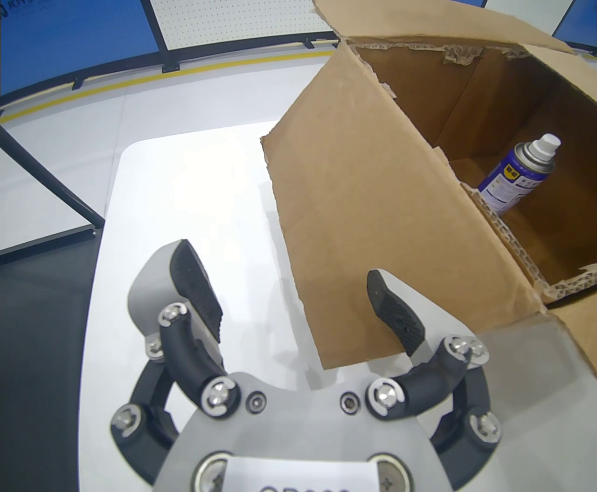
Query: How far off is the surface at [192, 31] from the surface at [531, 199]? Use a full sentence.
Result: Taking depth into account, the surface at [531, 199] and the surface at [192, 31] are 2306 mm apart.
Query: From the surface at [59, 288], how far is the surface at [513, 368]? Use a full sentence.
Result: The segment joining the surface at [59, 288] and the surface at [513, 368] has a length of 762 mm.
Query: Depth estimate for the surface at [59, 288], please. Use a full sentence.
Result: From where the picture was taken, the surface at [59, 288] is about 439 mm away.
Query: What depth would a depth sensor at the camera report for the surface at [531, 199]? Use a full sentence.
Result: From the lens, the surface at [531, 199] is about 281 mm away.
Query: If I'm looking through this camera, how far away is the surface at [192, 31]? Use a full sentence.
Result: The camera is separated from the surface at [192, 31] by 1556 mm.
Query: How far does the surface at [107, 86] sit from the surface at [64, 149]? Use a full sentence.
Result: The segment joining the surface at [64, 149] and the surface at [107, 86] has a length of 730 mm.
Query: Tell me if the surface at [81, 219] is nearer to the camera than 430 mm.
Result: No.
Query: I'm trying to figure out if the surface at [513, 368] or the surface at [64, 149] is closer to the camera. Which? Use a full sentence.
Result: Of the two, the surface at [513, 368] and the surface at [64, 149], the one nearest the camera is the surface at [513, 368].
